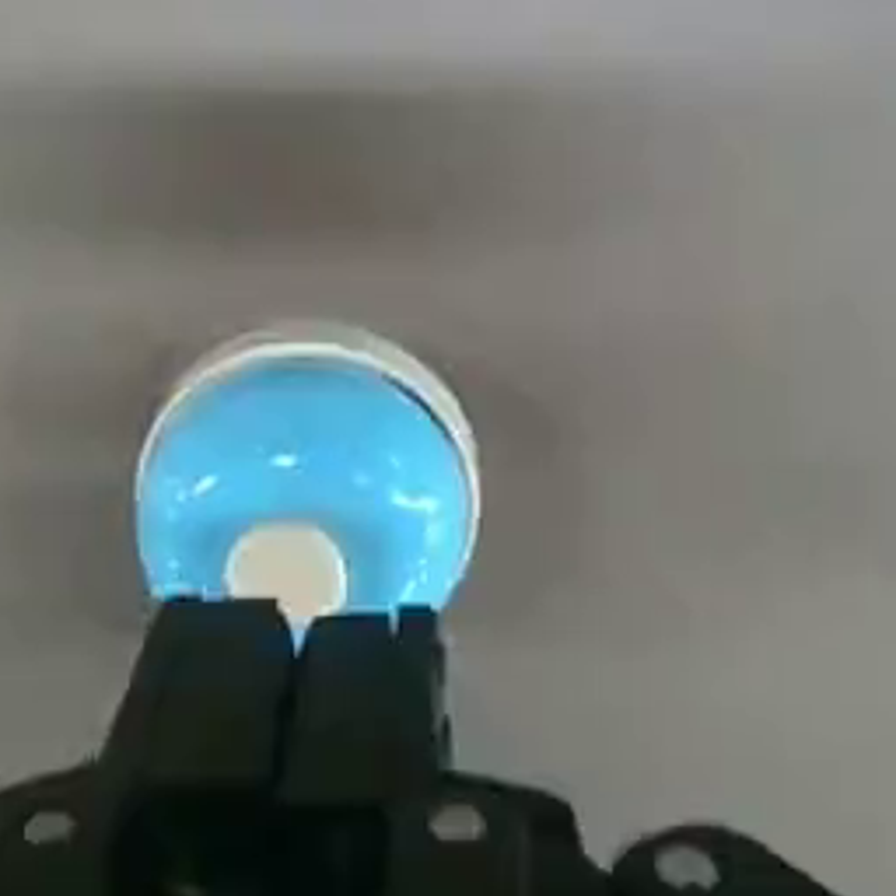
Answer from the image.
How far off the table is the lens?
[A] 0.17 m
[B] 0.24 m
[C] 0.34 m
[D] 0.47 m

B

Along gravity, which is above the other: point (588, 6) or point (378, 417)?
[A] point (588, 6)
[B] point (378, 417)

B

